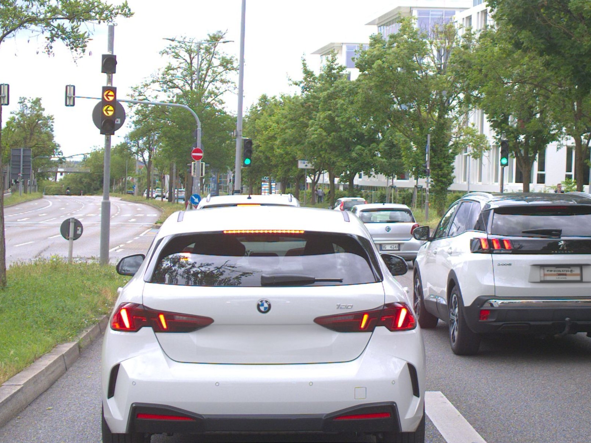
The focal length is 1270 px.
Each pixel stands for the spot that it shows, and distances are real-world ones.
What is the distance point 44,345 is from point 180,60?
69512 millimetres

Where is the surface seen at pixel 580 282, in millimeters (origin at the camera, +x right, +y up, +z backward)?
(2488, -535, -11075)

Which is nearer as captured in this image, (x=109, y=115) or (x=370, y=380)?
(x=370, y=380)

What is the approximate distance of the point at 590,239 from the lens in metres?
11.1

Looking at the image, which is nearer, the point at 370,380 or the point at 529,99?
the point at 370,380

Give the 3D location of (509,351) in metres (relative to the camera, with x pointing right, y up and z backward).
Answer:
(1.93, -1.16, -11.45)

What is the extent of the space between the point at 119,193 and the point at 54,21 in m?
7.06

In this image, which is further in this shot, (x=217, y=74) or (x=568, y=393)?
(x=217, y=74)

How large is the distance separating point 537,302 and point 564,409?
68.3 inches

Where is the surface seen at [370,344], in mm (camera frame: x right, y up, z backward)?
(389, -633, -6572)

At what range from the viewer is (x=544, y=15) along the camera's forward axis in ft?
106

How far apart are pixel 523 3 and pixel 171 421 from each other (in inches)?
1053

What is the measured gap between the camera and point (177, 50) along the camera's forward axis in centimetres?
7826

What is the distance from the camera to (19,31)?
15671 mm

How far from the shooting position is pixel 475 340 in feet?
38.5

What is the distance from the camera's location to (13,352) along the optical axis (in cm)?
1046

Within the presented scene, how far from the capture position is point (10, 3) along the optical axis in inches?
555

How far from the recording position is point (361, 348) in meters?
6.53

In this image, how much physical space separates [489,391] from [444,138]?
183ft

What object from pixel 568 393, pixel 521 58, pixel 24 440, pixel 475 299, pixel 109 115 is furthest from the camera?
pixel 521 58

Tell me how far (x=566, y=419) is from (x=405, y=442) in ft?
8.98

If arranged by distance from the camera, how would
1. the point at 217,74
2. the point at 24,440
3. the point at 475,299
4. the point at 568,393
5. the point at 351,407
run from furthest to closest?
1. the point at 217,74
2. the point at 475,299
3. the point at 568,393
4. the point at 24,440
5. the point at 351,407

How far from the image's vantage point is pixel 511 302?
36.3ft
